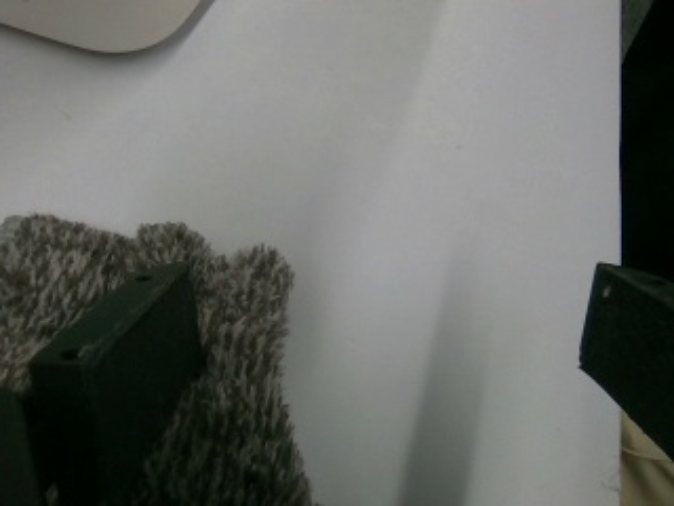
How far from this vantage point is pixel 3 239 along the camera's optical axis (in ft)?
0.41

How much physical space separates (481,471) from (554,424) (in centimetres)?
2.8

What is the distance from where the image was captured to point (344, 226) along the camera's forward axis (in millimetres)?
161

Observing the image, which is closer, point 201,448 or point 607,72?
point 201,448

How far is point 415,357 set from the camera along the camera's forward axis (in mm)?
145

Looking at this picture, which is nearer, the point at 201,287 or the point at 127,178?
the point at 201,287

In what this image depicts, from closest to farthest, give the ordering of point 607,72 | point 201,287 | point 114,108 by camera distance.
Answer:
point 201,287
point 114,108
point 607,72

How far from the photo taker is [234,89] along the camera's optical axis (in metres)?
0.18

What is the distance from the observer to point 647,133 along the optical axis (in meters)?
0.29

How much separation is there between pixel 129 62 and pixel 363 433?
0.537 ft

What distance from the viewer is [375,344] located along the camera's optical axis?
14.6cm

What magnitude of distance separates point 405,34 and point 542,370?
149mm

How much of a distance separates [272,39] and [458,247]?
11.7 centimetres

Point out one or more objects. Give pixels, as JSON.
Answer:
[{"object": "cloth", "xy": [222, 348]}]

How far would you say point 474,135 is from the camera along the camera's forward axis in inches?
7.13

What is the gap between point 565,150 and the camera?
0.597ft

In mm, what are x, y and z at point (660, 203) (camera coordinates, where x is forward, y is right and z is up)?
(266, 194, 30)

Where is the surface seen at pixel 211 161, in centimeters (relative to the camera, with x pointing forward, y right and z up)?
(16.7, -4.5, 3.3)
